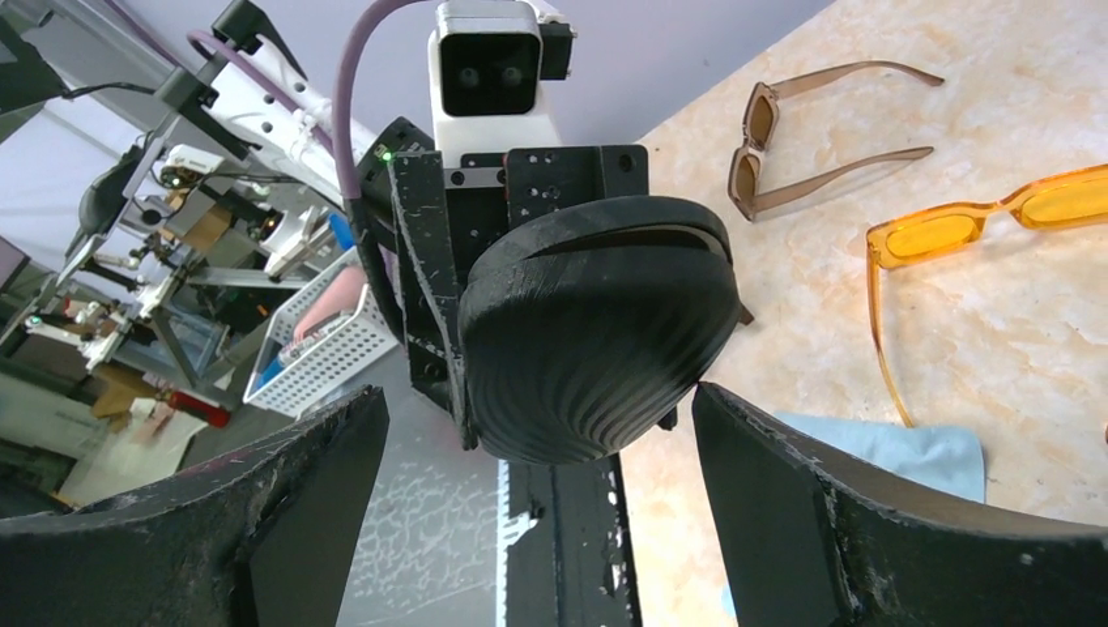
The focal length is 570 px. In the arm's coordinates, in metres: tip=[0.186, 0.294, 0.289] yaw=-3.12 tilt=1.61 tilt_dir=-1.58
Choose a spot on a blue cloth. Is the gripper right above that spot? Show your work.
Blue cloth: pixel (933, 456)
Going straight down, the gripper lands at: (845, 624)
Error right in the image: about 0.079 m
Error up in the image: about 0.074 m
Image right, in the arm's axes = (cos(yaw), sin(yaw)) = (cos(-3.12), sin(-3.12)) = (-1.000, -0.022)
Image up, in the arm's axes = (-sin(yaw), cos(yaw)) = (0.022, -1.000)
Move = error right * image right + error up * image up = 0.079 * (-1.000, -0.022) + 0.074 * (0.022, -1.000) = (-0.077, -0.076) m
Goal = tip + move = (0.186, 0.294) + (-0.077, -0.076) = (0.109, 0.218) m
Length of the move = sqrt((-0.077)^2 + (-0.076)^2) = 0.108 m
Lined up (within 0.02 m)? 0.108 >= 0.02, so no
